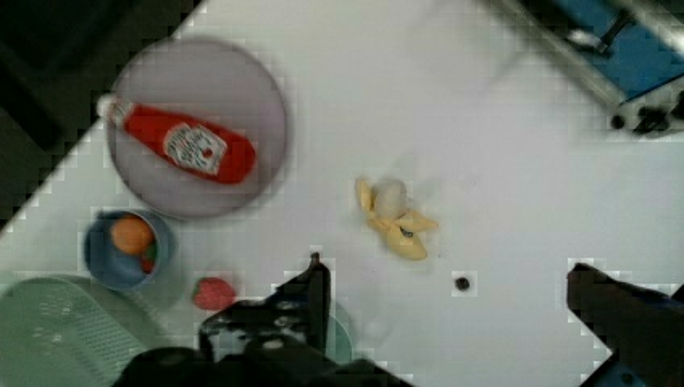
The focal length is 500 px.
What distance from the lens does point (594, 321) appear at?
148mm

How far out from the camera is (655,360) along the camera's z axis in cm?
12.2

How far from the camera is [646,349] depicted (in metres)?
0.126

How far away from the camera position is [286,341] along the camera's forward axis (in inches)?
4.04

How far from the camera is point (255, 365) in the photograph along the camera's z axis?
98 mm

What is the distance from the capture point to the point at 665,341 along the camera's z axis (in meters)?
0.119

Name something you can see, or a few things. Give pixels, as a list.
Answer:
- banana [394,220]

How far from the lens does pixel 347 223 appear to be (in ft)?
1.982
